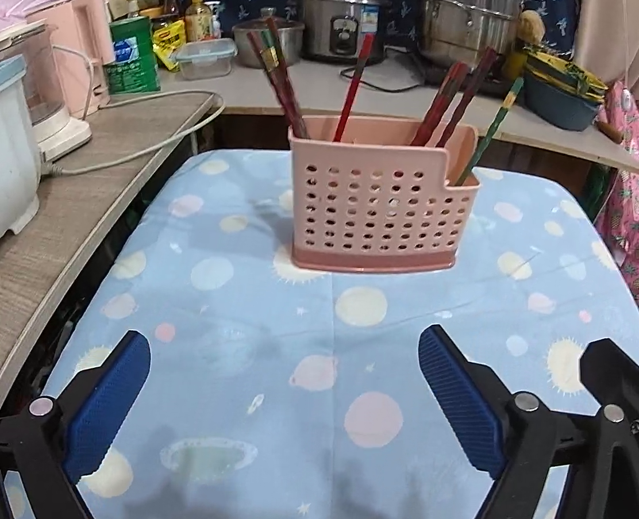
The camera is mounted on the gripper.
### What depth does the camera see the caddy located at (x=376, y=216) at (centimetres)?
32.6 centimetres

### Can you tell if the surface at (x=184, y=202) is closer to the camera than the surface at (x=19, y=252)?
no

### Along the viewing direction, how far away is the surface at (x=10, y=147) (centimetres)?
23.7 centimetres

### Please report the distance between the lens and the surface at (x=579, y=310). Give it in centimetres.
33.2 centimetres

